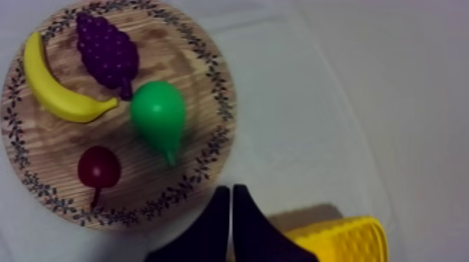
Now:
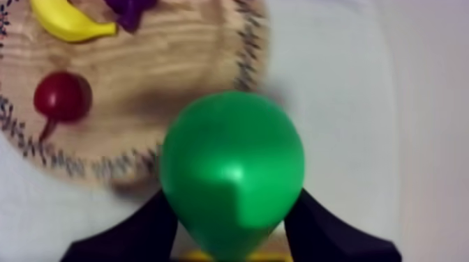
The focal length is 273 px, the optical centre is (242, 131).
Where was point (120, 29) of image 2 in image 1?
[119, 100]
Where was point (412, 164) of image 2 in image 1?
[368, 120]
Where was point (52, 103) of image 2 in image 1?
[97, 174]
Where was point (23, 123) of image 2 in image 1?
[71, 200]
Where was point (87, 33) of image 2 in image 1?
[99, 111]
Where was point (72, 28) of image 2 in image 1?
[85, 111]
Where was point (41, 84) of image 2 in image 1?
[80, 161]
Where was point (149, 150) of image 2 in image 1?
[180, 184]
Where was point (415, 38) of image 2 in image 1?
[337, 25]
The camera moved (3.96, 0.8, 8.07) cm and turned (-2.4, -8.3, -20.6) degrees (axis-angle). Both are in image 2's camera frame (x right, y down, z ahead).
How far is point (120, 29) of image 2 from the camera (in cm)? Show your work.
Match in image 1: (119, 100)
Lens distortion: too large to triangulate
Depth ≈ 22.6 cm
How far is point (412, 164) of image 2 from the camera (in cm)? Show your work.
Match in image 1: (368, 120)
Lens distortion: too large to triangulate
Depth ≈ 32.8 cm
